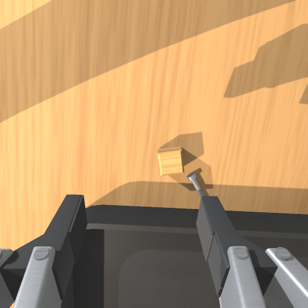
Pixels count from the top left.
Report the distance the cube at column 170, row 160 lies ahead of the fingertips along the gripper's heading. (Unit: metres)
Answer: 0.071 metres
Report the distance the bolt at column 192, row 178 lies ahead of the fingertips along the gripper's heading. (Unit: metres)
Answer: 0.075 metres
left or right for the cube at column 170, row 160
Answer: right
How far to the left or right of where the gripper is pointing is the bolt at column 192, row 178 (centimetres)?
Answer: 4.1 centimetres right
